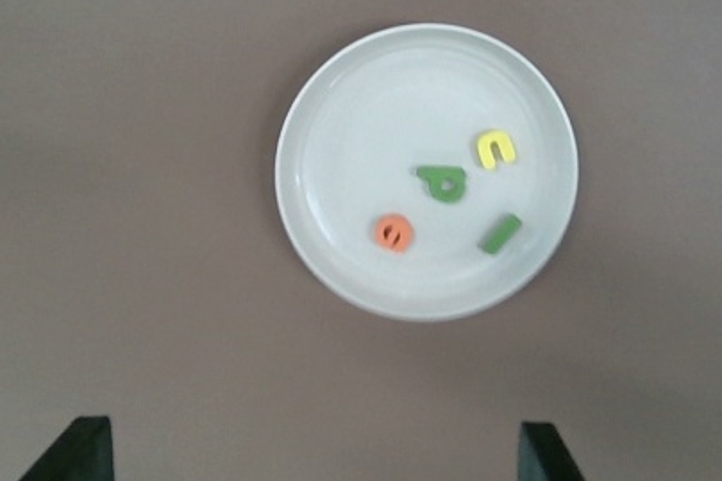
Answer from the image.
- the beige plate at x=345, y=138 approach depth from fingertips (mm): 312
